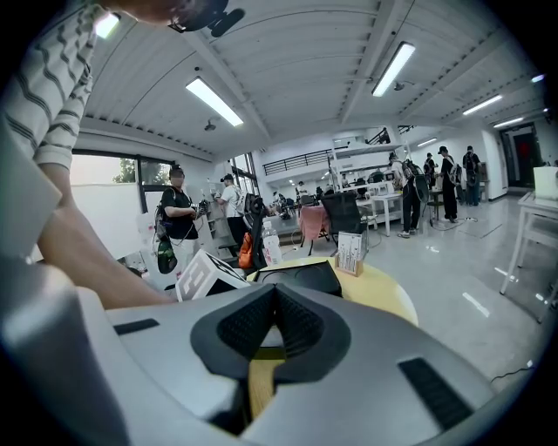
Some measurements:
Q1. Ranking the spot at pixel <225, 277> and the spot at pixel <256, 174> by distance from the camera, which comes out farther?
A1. The spot at pixel <256, 174>

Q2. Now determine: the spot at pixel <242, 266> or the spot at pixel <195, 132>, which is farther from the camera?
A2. The spot at pixel <195, 132>

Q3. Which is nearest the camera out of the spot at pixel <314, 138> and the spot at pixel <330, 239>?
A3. The spot at pixel <330, 239>

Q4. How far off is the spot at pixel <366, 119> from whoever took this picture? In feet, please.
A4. 8.1 feet

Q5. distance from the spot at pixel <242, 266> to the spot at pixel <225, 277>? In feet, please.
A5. 3.9 feet

